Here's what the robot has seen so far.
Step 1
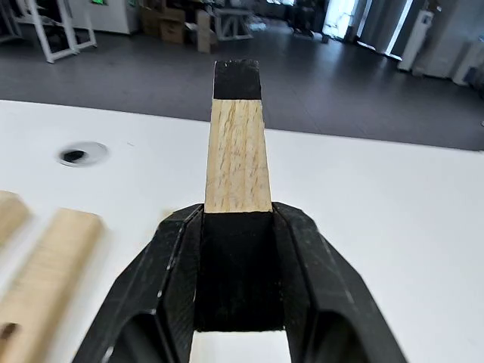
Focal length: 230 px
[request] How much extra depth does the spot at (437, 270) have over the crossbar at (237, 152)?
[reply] approximately 115 mm
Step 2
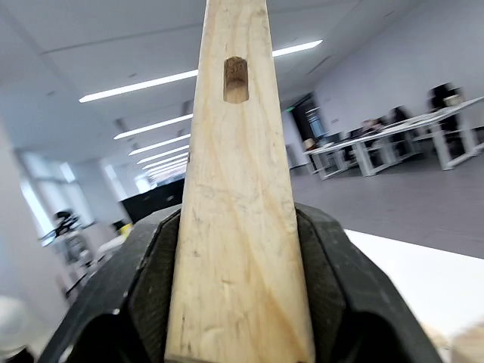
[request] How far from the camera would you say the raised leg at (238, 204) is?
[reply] approximately 78 mm
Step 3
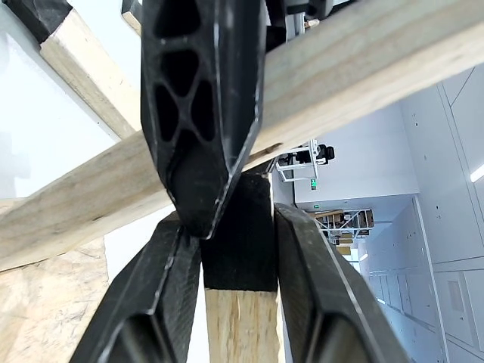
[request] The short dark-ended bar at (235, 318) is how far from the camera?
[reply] approximately 91 mm
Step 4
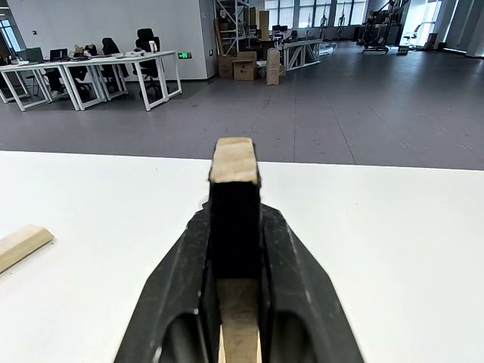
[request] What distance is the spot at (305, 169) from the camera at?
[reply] approximately 396 mm
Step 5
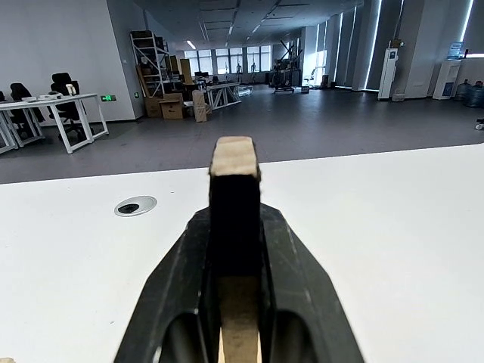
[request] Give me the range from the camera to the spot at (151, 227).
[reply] approximately 290 mm
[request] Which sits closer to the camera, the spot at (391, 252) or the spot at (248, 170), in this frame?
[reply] the spot at (248, 170)
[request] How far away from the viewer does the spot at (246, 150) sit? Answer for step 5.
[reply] approximately 72 mm
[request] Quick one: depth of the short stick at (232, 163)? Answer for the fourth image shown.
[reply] approximately 67 mm
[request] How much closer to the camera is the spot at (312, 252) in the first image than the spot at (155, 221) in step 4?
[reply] 247 mm
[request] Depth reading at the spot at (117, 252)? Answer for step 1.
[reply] approximately 197 mm
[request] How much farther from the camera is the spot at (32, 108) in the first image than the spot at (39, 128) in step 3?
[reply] 224 mm
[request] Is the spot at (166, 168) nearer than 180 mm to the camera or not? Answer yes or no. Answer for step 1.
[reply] no
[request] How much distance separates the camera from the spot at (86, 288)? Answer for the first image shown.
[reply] approximately 172 mm
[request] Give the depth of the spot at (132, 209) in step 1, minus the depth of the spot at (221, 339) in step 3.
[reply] 141 mm
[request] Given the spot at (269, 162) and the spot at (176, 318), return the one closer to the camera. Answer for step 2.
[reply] the spot at (176, 318)
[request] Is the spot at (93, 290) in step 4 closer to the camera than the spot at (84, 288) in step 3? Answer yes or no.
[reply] no
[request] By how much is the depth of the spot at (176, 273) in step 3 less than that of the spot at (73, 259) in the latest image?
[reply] 184 mm
